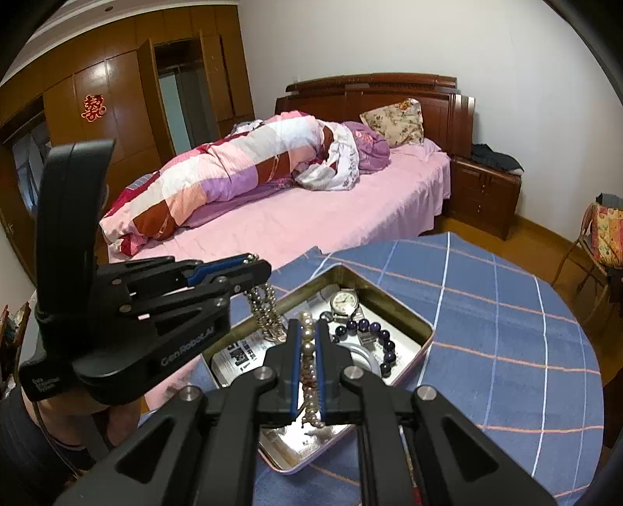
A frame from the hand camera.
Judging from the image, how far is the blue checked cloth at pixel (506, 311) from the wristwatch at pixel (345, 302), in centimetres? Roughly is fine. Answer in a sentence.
Taking depth into account, the blue checked cloth at pixel (506, 311) and the wristwatch at pixel (345, 302) are 24 cm apart.

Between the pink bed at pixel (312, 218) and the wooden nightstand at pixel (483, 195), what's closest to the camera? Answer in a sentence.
Weighing the pink bed at pixel (312, 218) against the wooden nightstand at pixel (483, 195) for camera distance, the nearer is the pink bed.

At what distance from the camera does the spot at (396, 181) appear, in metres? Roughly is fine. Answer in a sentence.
Relative to the camera, the spot at (396, 181) sits at a depth of 1.00 m.

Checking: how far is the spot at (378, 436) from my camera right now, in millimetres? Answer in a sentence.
Relative to the camera, the spot at (378, 436) sits at a depth of 47 mm.

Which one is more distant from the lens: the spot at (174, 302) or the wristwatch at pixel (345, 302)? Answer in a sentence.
Comparing how far the spot at (174, 302) and the wristwatch at pixel (345, 302) are from the camera, the farther is the wristwatch at pixel (345, 302).

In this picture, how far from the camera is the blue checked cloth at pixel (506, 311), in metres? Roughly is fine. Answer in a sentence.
From the viewpoint of this photo, the blue checked cloth at pixel (506, 311) is 0.24 m away.

